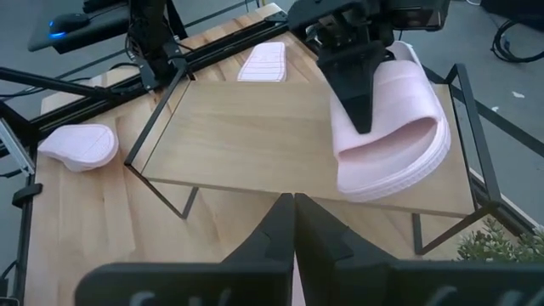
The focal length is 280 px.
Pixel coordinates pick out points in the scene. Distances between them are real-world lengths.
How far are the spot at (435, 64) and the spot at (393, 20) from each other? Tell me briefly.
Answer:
It comes to 186.0 cm.
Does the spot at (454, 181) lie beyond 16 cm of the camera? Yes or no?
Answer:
yes
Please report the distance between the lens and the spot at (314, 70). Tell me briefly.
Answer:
The depth is 65.8 cm.
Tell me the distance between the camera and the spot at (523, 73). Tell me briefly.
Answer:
Somewhere near 159.0 cm.
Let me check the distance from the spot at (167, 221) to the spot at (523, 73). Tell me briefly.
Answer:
Around 207.2 cm.
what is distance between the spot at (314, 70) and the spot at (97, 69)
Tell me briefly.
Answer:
Close to 231.2 cm.
